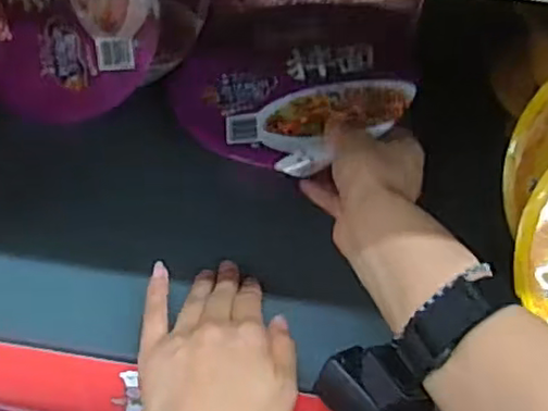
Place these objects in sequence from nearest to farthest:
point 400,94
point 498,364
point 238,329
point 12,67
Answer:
1. point 498,364
2. point 238,329
3. point 400,94
4. point 12,67

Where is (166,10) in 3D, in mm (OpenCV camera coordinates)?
(-90, -162, 609)

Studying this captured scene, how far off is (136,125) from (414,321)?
375 millimetres

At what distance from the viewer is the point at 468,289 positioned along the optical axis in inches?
12.89

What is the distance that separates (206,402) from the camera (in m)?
0.351

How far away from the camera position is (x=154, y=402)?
363 millimetres

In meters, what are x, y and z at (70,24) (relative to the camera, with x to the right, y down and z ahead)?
(-0.162, -0.143, 0.579)

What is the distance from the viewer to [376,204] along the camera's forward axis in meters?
0.393

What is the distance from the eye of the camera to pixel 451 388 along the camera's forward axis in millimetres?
328

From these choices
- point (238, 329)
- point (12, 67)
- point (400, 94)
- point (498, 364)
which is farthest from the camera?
point (12, 67)

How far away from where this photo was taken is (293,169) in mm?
483

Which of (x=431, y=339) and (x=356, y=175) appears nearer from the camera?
(x=431, y=339)

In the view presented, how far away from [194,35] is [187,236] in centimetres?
17.7

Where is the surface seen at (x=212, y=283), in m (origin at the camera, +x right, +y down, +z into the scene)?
(-0.040, 0.052, 0.462)

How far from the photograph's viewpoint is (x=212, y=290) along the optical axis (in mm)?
449

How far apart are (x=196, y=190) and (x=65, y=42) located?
165 mm

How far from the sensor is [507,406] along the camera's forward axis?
30.0 cm

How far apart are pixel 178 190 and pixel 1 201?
0.508 ft

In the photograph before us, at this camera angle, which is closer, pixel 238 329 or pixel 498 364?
pixel 498 364

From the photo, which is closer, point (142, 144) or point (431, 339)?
point (431, 339)

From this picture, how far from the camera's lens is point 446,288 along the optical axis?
0.340 m

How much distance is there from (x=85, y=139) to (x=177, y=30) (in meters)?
0.127

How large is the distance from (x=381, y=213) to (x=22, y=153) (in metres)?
0.371
